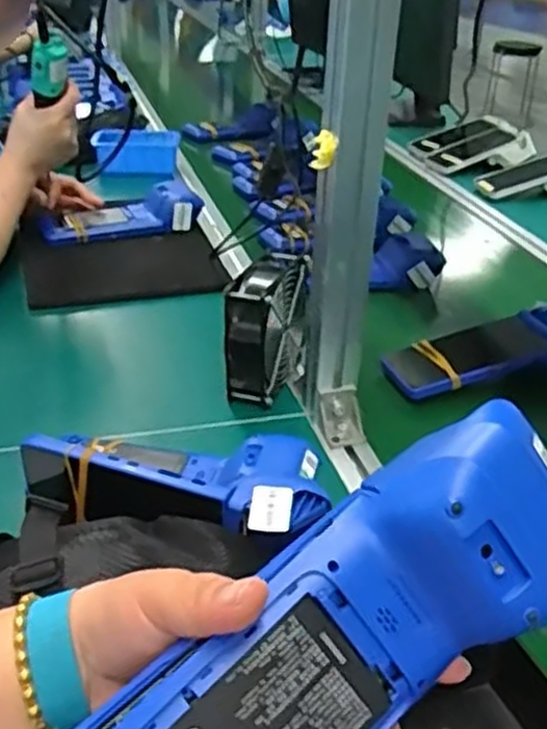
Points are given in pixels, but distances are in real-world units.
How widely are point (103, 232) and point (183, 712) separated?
0.914 metres

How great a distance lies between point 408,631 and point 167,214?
0.917 metres

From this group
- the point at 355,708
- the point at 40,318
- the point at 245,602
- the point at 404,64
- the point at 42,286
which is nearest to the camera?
the point at 245,602

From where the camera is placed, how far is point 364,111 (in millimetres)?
622

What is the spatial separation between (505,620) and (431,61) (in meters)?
1.603

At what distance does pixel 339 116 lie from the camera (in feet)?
2.068

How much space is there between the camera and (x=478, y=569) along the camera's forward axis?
0.293 metres

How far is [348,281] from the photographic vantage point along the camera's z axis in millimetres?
697

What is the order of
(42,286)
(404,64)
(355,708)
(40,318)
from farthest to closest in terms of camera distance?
(404,64)
(42,286)
(40,318)
(355,708)

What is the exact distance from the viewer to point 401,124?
6.025 feet

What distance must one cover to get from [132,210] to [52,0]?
0.916ft

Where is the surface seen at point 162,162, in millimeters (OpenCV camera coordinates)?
(-196, -356, 1433)

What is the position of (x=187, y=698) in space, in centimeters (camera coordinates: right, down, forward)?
(-3.0, 11.8, 27.8)

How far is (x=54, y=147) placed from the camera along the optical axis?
3.244 feet

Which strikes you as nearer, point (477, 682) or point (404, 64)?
point (477, 682)

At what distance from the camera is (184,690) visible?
278 mm

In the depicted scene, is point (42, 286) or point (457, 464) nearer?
point (457, 464)

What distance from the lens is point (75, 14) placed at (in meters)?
1.004

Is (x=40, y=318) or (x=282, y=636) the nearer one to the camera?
(x=282, y=636)

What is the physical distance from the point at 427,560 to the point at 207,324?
2.269 feet

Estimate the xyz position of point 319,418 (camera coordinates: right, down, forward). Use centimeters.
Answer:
(4.3, 5.0, 74.0)

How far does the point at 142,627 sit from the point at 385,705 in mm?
99

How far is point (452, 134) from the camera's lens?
5.406 ft
